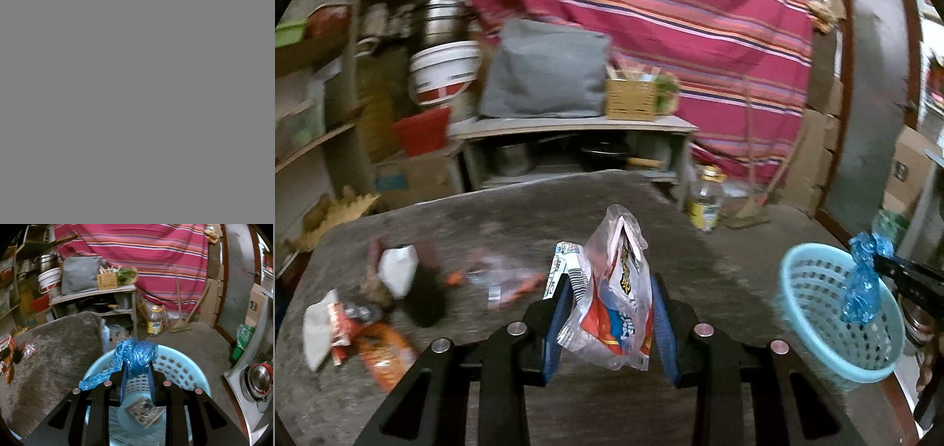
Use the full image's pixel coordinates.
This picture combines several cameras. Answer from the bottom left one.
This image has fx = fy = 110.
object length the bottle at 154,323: 32.1 centimeters
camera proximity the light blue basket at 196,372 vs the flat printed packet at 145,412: The light blue basket
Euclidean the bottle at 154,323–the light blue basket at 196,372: 88.7 centimeters
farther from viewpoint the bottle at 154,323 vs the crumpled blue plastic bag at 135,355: The bottle
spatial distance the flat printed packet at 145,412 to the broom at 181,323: 115.5 centimeters
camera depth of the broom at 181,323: 122.6 centimeters
